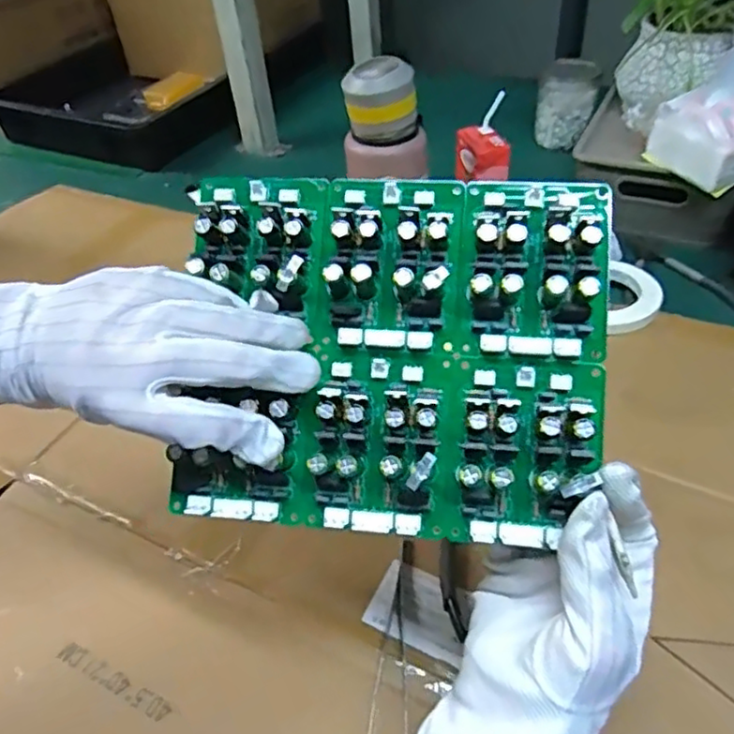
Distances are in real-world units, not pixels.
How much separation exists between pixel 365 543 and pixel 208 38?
111.7 centimetres

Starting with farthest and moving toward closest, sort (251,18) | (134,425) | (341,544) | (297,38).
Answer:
(297,38) → (251,18) → (341,544) → (134,425)

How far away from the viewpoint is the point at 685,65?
27.80 inches

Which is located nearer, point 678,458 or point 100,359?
point 100,359

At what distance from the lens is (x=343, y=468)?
297 mm

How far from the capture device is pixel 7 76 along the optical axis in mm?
1088

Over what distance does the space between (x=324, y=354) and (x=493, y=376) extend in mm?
85

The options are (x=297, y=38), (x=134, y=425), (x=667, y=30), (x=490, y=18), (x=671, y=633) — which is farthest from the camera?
(x=490, y=18)

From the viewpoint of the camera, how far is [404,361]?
1.044 feet

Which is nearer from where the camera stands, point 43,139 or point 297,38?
point 43,139

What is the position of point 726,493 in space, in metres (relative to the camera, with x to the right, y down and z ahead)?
(0.264, 0.093, 0.473)

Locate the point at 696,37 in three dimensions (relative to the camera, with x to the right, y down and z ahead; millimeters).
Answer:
(353, -353, 689)

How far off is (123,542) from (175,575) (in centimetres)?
5.4

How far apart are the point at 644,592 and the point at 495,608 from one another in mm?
70

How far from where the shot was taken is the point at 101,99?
3.627ft

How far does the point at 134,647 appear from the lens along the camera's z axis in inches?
17.69

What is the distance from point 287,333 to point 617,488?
0.168m

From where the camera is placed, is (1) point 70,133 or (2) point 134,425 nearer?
(2) point 134,425

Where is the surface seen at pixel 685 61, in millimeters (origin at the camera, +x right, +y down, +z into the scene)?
(350, -336, 704)

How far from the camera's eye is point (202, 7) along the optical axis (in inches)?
45.79

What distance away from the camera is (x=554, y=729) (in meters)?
0.270

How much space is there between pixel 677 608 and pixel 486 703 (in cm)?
19.0

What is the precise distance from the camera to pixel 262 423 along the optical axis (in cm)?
29.8
